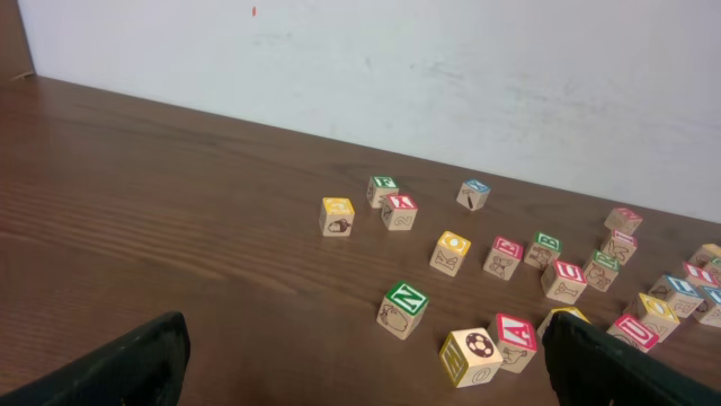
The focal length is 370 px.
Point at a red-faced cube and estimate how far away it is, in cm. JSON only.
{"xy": [564, 277], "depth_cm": 36.5}
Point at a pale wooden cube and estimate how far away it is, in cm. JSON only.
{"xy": [471, 360], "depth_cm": 25.8}
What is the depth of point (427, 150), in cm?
61.6
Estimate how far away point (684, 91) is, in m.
0.55
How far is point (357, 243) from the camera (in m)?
0.39
